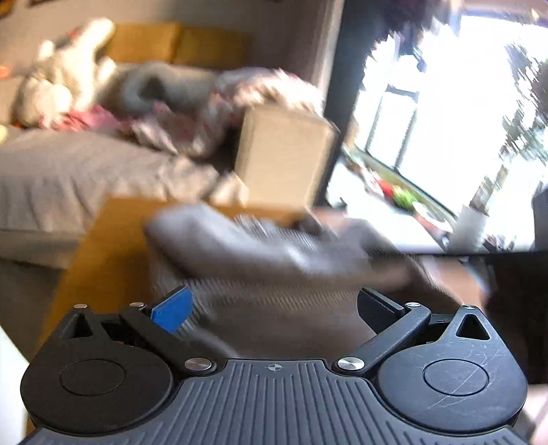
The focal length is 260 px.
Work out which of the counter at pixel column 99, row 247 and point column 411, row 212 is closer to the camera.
counter at pixel column 99, row 247
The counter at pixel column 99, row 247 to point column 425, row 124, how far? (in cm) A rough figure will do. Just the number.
297
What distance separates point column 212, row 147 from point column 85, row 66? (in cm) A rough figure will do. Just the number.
78
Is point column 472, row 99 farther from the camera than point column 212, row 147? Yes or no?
Yes.
